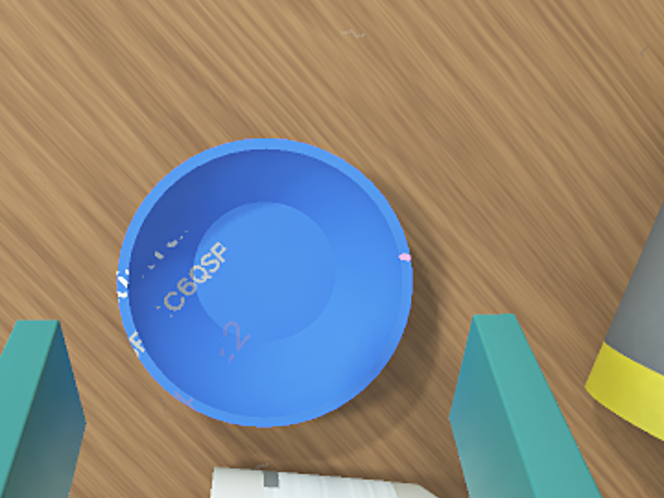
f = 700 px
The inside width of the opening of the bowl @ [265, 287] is 3.0 in.
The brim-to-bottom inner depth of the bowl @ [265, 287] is 0.8 in.
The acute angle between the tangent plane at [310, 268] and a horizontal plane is 0 degrees.
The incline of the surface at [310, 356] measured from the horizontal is 47 degrees.
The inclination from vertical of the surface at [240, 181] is 42 degrees.
